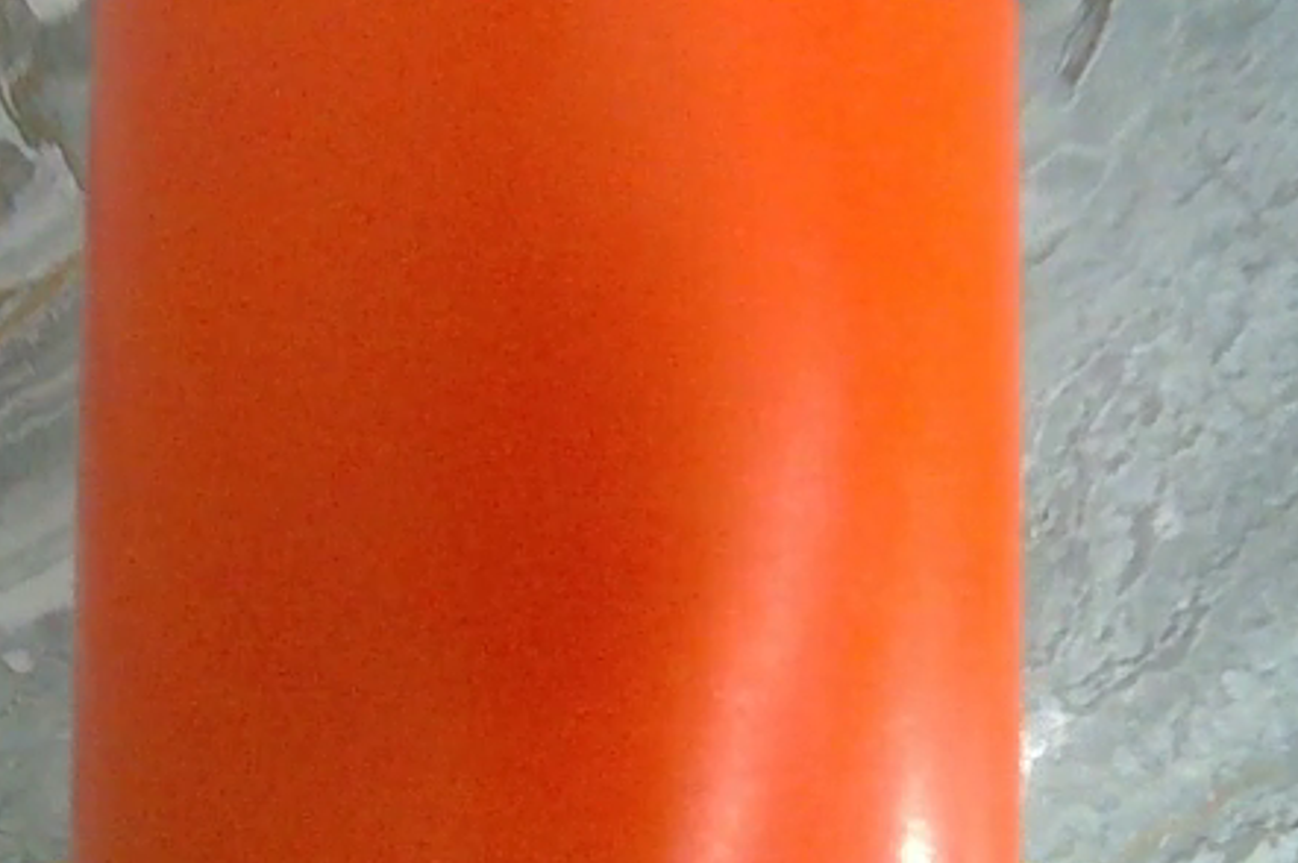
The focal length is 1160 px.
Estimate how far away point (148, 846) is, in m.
0.057
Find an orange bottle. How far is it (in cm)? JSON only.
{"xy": [547, 503], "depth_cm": 5.3}
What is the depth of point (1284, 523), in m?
0.165
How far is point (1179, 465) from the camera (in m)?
0.163
